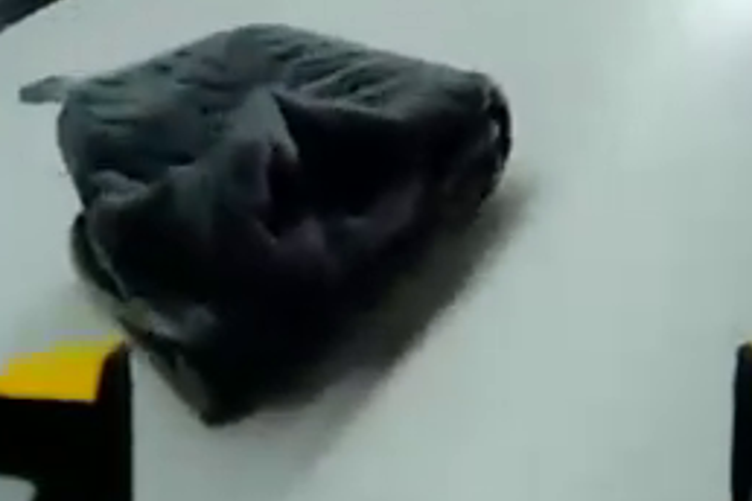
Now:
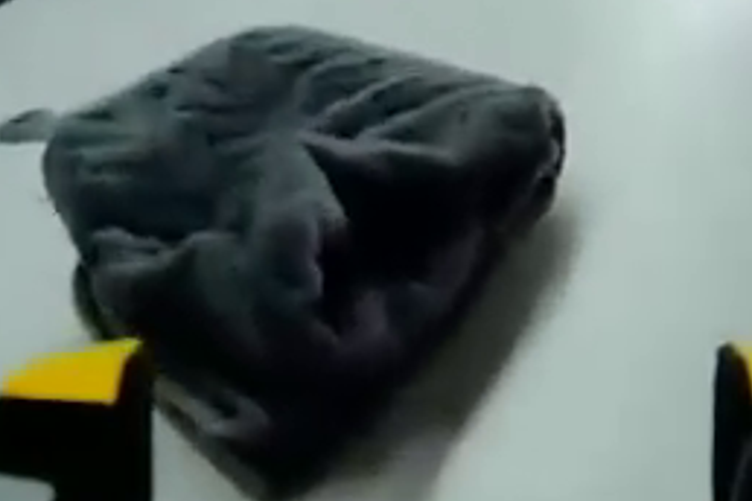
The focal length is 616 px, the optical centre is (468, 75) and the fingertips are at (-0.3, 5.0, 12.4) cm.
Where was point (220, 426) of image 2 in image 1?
[171, 331]
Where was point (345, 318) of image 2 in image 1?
[287, 231]
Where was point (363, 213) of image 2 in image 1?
[315, 153]
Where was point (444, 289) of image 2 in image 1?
[380, 227]
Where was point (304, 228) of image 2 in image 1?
[260, 146]
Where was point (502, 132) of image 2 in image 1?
[445, 102]
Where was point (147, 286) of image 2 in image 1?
[131, 214]
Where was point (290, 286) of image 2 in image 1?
[242, 187]
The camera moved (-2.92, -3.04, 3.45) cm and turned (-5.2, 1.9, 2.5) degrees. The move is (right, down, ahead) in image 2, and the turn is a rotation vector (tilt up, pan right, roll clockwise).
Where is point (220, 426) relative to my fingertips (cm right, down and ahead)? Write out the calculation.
In image 1: (171, 331)
Lens distortion: too large to triangulate
Depth by eye: about 15.4 cm
Right of the camera: about -7.5 cm
Down from the camera: about 10.7 cm
From the fingertips = (right, down, depth) - fingertips = (-7.5, 10.7, 15.4) - (-0.3, 5.0, 12.4) = (-7.2, 5.7, 3.0) cm
Would the fingertips close on that exact spot? no
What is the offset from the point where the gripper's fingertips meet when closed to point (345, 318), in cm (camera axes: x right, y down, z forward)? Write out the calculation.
In image 1: (287, 231)
Lens distortion: large, but it mostly cancels out here
With the camera's turn undone = (287, 231) rotated by (5.2, -1.9, -2.5) degrees = (274, 182)
Shift in y = 182 - 318 = -136 px
Pixels from centre = 182 - 75 = 107 px
Depth = (focal length * move down - pixels from centre * move ahead) / shift = (616 * (-3.04) - 107 * 3.45) / (-136) = (-1872.64 - 369.15) / (-136) = -2241.79 / (-136) = 16.5 cm
Right of the camera: about -3.5 cm
Down from the camera: about 7.0 cm
From the fingertips = (right, down, depth) - fingertips = (-3.5, 7.0, 16.5) - (-0.3, 5.0, 12.4) = (-3.2, 2.0, 4.1) cm
Would the fingertips close on that exact spot? no
